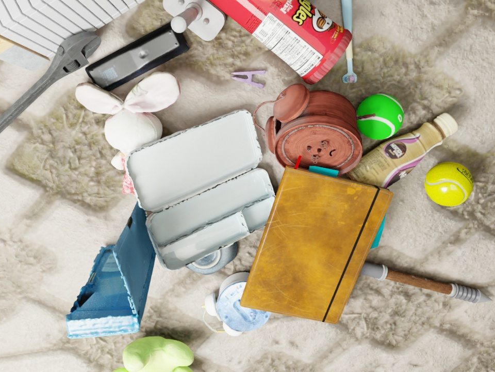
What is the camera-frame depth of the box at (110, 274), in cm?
65.3
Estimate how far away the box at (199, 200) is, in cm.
68.8
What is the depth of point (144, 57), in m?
0.67
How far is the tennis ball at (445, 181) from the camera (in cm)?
70.9
